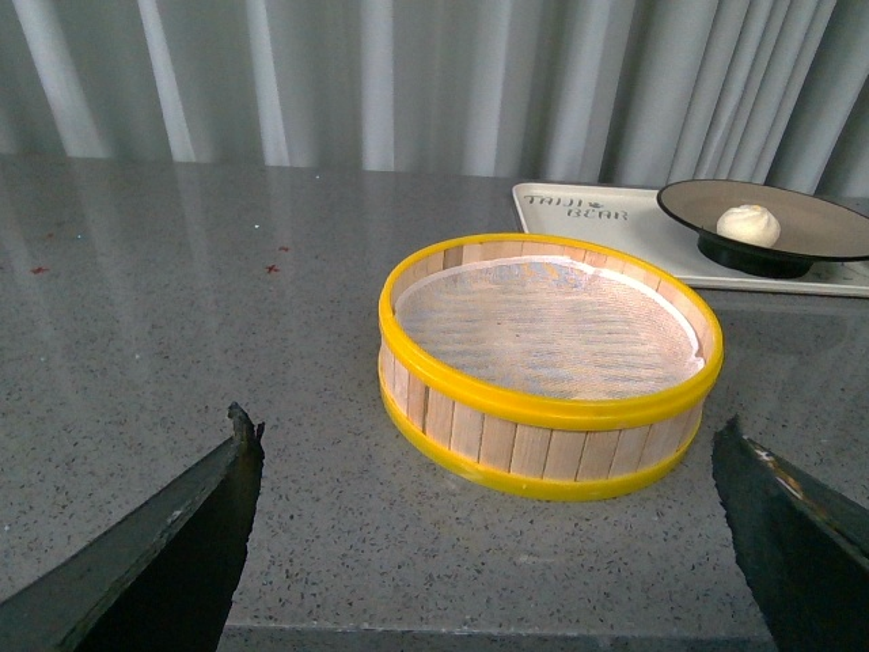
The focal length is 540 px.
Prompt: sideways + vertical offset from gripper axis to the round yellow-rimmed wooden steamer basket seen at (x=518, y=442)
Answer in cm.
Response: Right: 3.5 cm, down: 11.9 cm.

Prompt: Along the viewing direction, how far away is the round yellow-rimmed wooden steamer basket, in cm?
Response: 28.1 cm.

